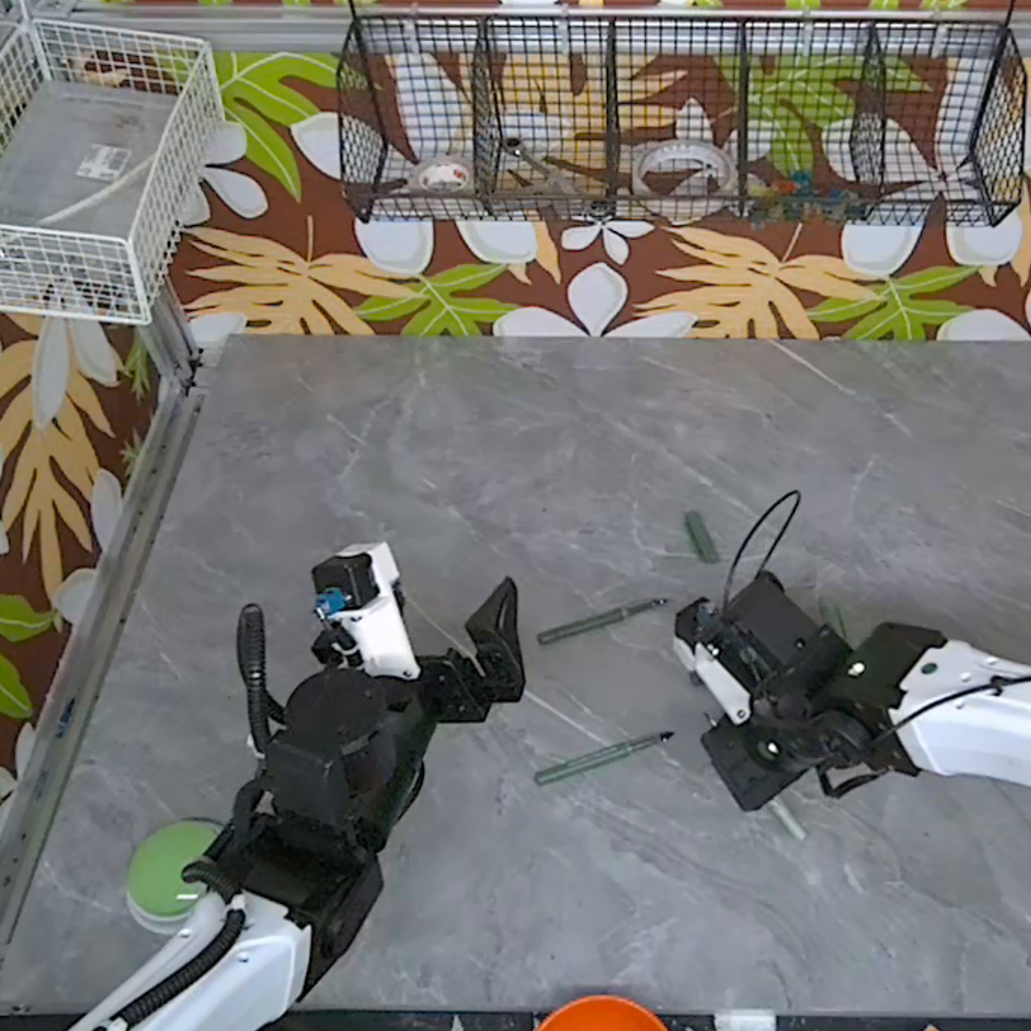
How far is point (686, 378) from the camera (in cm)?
122.2
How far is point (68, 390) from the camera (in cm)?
105.6
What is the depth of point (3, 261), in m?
0.787
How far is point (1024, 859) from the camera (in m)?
0.884
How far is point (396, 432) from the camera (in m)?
1.168
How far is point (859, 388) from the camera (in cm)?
120.2
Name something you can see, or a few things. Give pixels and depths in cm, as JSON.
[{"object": "black wire basket", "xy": [486, 101], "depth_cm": 98.5}]
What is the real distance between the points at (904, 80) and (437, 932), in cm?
80.6
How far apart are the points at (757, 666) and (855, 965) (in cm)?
28.6
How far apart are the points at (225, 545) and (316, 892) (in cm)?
53.8
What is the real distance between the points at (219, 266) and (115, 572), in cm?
33.4
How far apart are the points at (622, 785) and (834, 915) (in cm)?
19.6
